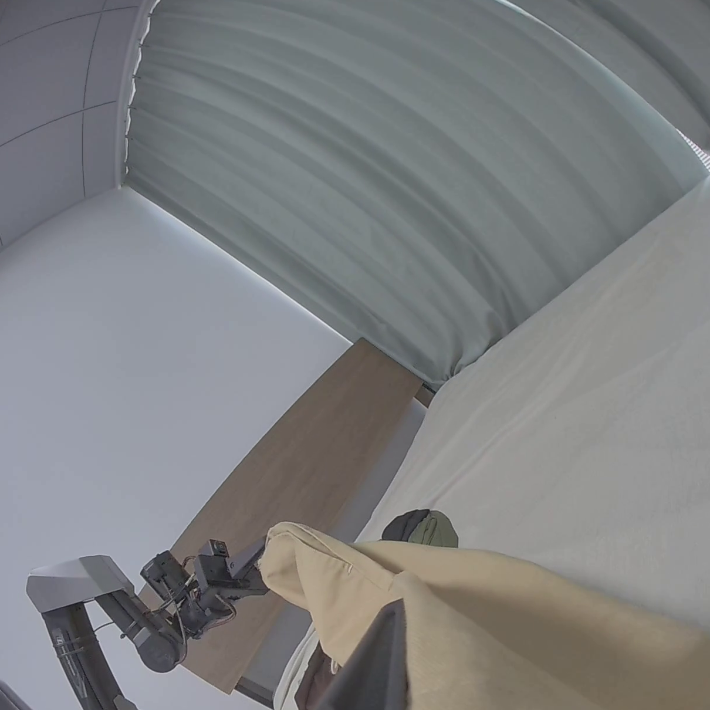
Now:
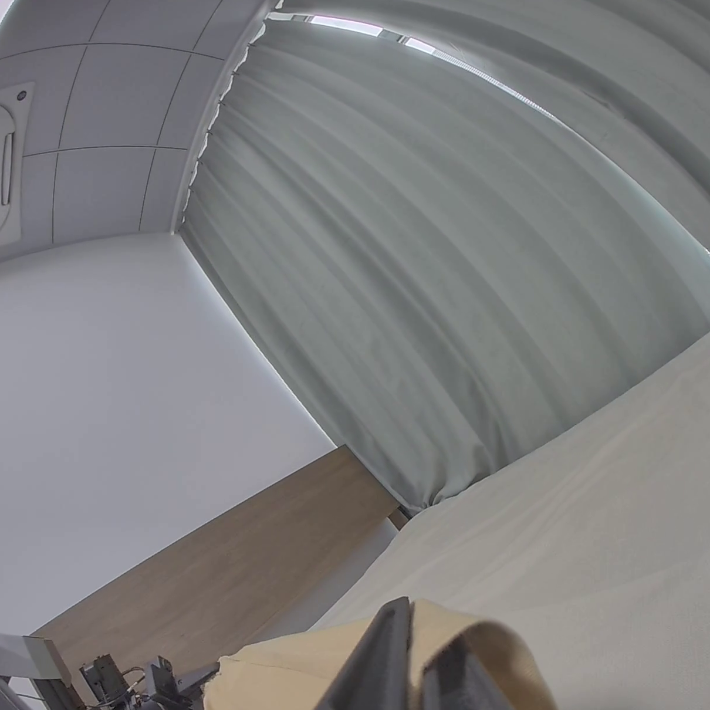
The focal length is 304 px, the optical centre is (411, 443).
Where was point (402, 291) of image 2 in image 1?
[396, 182]
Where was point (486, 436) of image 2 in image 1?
[495, 303]
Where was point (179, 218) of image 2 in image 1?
[123, 169]
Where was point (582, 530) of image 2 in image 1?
[604, 344]
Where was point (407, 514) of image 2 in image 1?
[432, 389]
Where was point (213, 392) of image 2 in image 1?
[224, 321]
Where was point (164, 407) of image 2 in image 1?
[182, 348]
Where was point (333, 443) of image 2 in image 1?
[349, 340]
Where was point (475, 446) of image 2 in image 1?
[487, 313]
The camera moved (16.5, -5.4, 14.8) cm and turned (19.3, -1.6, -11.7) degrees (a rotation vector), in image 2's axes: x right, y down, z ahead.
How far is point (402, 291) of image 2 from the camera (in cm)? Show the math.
In image 1: (396, 182)
Lens distortion: too large to triangulate
Depth by eye ≈ 100.9 cm
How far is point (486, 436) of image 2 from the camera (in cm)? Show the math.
In image 1: (495, 303)
Lens distortion: too large to triangulate
Depth by eye ≈ 105.7 cm
